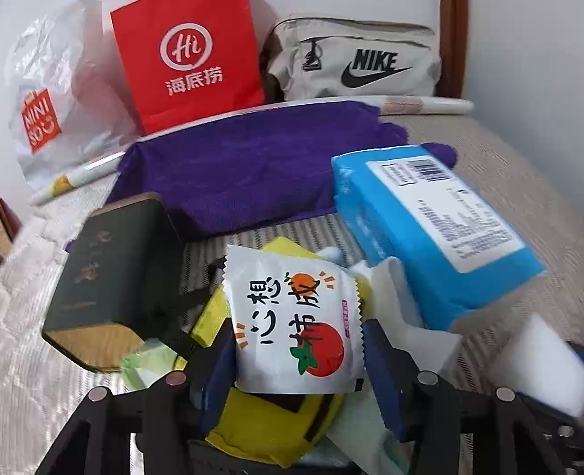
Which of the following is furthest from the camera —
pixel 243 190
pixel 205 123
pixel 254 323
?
pixel 205 123

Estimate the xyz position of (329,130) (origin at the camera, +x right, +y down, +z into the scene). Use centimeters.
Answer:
(5.2, -15.0, 36.6)

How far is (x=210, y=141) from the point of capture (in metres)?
0.367

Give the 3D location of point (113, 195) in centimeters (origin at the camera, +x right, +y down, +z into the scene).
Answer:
(-19.7, -4.9, 25.9)

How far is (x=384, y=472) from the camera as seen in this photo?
0.267 feet

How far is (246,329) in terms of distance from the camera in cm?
10.4

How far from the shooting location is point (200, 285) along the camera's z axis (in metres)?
0.208

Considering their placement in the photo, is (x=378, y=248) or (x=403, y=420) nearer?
(x=403, y=420)

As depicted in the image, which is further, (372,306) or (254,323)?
(372,306)

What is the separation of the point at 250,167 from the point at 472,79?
626 millimetres

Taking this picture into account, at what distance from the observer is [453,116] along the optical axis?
1.462ft

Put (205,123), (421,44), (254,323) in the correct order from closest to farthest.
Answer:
(254,323) < (205,123) < (421,44)

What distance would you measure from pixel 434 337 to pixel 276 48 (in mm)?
507

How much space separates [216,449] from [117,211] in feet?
0.586

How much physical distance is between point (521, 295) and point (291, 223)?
0.195m

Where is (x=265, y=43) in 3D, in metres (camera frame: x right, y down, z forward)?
(-0.053, -0.374, 0.435)

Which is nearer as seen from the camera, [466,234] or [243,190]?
[466,234]

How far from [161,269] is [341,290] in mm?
124

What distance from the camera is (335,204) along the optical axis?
246 mm

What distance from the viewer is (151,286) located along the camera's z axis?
0.504 feet

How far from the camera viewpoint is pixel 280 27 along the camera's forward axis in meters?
0.386

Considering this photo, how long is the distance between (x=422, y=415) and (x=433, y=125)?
477mm

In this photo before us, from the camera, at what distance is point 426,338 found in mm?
112
